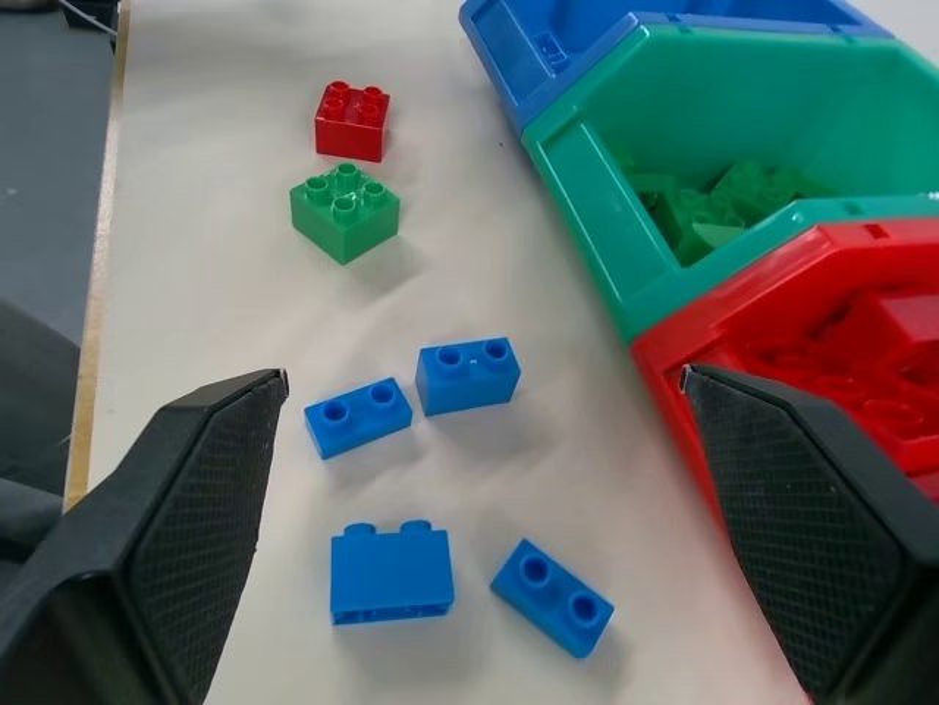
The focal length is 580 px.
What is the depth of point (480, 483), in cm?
20.4
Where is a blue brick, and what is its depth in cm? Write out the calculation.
Pixel: (461, 375)
Edges: (417, 383), (518, 365)
Size in pixels = sqrt((518 - 417)**2 + (383 - 365)**2) = 103 px
Real size ~ 3.6 cm
Depth = focal length * real size / size in pixels = 580 * 3.6 / 103 = 20.3 cm
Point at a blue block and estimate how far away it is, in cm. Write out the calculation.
Pixel: (533, 583)
Edges: (507, 564), (599, 635)
Size in pixels = sqrt((599 - 507)**2 + (635 - 564)**2) = 116 px
Real size ~ 3.2 cm
Depth = focal length * real size / size in pixels = 580 * 3.2 / 116 = 16.0 cm
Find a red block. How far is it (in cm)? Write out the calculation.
Pixel: (349, 118)
Edges: (316, 116), (384, 125)
Size in pixels = sqrt((384 - 316)**2 + (125 - 116)**2) = 69 px
Real size ~ 3.3 cm
Depth = focal length * real size / size in pixels = 580 * 3.3 / 69 = 27.7 cm
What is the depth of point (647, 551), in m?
0.194
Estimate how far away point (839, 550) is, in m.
0.064
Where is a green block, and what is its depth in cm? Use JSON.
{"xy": [344, 212], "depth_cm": 23.9}
